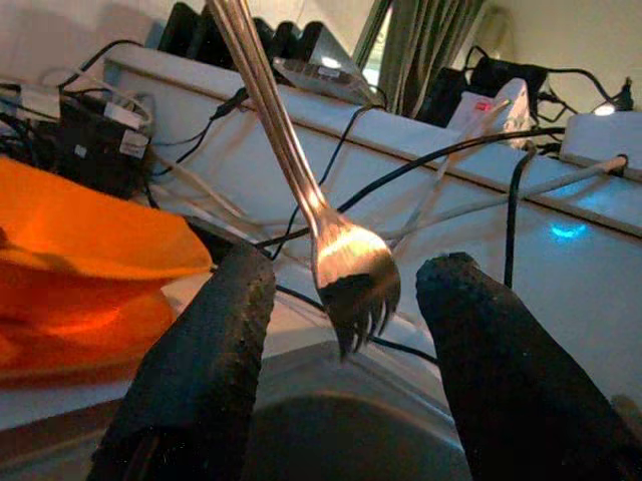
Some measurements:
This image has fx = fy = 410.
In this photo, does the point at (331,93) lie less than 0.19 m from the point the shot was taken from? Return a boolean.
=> False
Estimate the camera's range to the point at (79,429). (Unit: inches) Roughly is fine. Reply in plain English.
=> The camera sees the point at (79,429) at a depth of 7 in.
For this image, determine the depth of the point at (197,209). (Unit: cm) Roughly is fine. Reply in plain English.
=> The camera sees the point at (197,209) at a depth of 58 cm.
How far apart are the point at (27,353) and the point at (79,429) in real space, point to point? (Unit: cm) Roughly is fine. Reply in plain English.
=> As the crow flies, the point at (27,353) to the point at (79,429) is 5 cm.
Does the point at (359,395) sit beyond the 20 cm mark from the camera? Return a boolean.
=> True
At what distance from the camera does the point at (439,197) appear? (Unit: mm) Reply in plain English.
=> The point at (439,197) appears at a camera distance of 414 mm.
